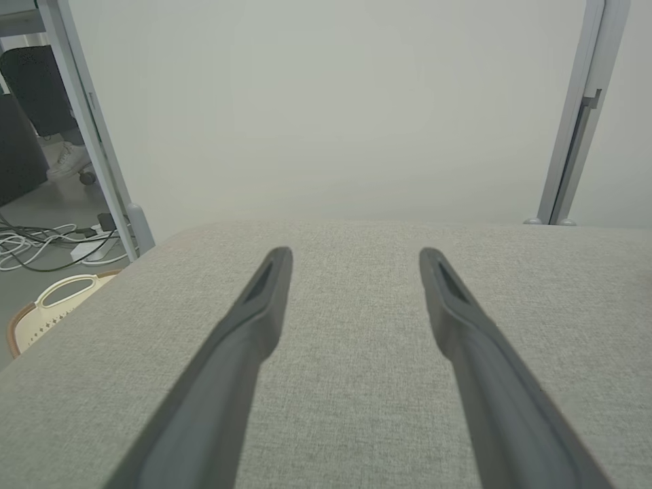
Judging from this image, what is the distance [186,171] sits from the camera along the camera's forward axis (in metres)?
0.81

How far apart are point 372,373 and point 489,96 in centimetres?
57.6

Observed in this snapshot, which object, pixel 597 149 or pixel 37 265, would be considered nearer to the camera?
pixel 597 149

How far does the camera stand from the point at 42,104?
158.2cm

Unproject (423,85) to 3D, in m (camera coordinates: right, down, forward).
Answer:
(0.183, -0.299, 0.599)

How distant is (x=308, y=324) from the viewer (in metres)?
0.28

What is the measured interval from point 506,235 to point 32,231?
5.376 feet

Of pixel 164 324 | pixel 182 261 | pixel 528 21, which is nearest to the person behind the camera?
pixel 164 324

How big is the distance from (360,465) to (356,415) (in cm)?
2.8

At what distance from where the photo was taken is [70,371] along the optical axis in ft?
0.89

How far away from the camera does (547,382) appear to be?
0.20 m

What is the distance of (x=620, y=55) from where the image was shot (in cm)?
49.3

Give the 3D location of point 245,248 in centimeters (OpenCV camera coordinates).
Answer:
(-9.4, 0.5, 40.9)

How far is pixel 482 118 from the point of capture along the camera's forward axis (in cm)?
60.1

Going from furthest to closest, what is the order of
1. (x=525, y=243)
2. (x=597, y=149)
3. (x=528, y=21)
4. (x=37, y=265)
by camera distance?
(x=37, y=265), (x=597, y=149), (x=528, y=21), (x=525, y=243)

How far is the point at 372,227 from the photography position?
0.43 m

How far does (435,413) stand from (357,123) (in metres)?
0.58

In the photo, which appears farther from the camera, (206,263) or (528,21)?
(528,21)

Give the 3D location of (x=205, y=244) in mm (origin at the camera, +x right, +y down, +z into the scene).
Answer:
(-150, 0, 438)

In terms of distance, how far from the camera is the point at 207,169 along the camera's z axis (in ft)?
2.62

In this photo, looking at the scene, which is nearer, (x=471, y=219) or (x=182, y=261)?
(x=182, y=261)

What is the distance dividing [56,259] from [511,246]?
135.5 centimetres

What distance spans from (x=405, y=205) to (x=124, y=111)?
0.66m
